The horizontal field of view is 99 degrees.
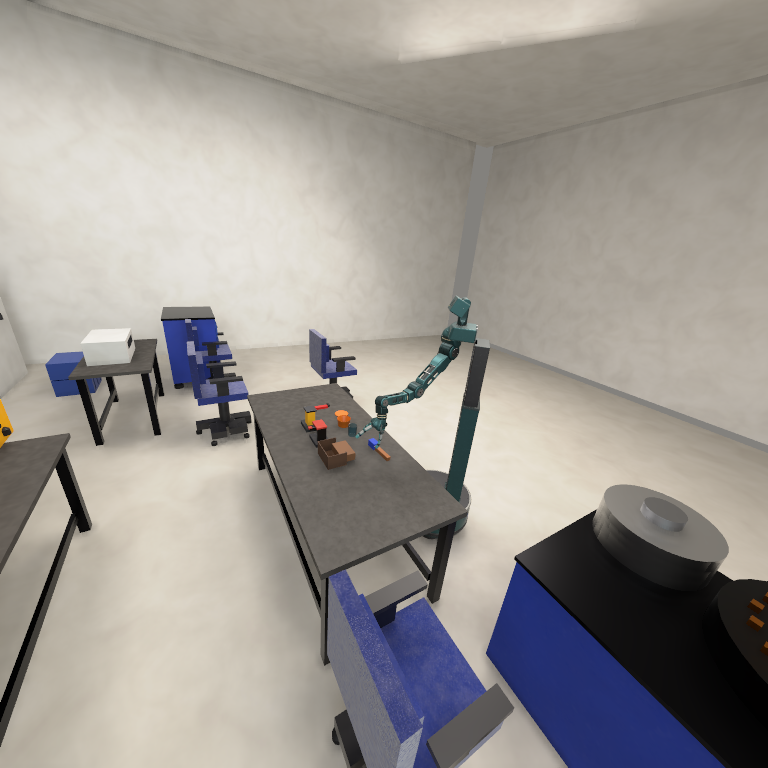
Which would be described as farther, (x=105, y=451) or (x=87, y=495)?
(x=105, y=451)

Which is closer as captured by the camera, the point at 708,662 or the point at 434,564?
the point at 708,662

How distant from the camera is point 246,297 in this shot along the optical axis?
18.825 ft

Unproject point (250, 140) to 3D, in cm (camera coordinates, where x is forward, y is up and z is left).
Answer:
(494.9, 369.7, 202.7)

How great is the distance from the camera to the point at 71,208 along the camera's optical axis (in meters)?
4.292

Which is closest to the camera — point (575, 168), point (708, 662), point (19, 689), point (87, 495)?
point (708, 662)

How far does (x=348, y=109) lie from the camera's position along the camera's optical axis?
5434 millimetres

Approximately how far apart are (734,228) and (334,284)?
5.940m

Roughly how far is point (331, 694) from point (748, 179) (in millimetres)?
6730

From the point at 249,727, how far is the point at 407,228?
7.209 meters

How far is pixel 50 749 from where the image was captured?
130.3 centimetres

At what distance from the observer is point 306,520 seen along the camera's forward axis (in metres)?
1.560

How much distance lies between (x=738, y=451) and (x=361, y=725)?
5344 mm

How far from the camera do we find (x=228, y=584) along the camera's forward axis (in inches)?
77.65

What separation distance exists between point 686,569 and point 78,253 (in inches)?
267.04

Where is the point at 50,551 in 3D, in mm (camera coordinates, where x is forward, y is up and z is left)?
(2075, -1066, 2123)

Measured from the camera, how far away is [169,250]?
16.278 ft

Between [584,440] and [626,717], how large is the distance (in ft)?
10.649

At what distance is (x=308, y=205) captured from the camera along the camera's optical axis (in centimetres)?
567.8

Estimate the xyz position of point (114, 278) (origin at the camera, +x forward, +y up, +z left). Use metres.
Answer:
(4.768, 1.543, 3.942)

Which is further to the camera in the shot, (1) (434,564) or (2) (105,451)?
(2) (105,451)

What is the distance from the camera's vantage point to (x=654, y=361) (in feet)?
16.839

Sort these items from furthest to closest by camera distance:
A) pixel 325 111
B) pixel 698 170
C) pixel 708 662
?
1. pixel 325 111
2. pixel 698 170
3. pixel 708 662
